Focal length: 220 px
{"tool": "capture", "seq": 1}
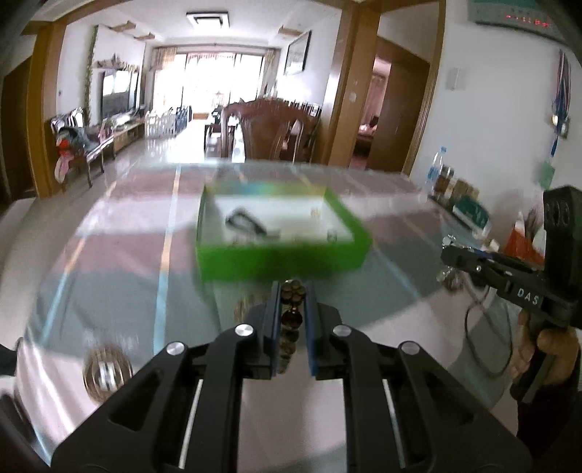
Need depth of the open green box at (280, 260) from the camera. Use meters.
0.321

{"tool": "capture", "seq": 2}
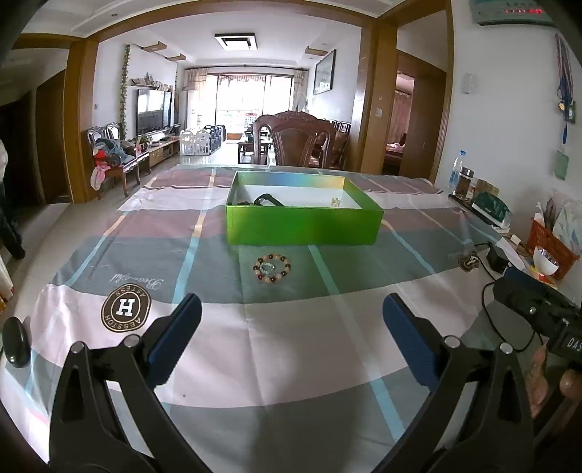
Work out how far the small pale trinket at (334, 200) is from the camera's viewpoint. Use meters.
0.557

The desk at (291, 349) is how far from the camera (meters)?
0.214

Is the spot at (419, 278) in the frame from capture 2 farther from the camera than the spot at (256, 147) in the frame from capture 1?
Nope.

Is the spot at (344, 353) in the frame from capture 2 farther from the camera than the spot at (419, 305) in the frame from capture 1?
Nope.

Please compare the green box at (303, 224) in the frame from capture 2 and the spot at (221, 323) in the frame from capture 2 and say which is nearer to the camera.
spot at (221, 323) in the frame from capture 2

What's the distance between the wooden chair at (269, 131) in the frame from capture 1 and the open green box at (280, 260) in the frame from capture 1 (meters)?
0.893

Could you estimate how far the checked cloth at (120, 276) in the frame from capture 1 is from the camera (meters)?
0.273

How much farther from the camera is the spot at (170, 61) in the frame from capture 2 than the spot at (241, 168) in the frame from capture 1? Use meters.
2.859

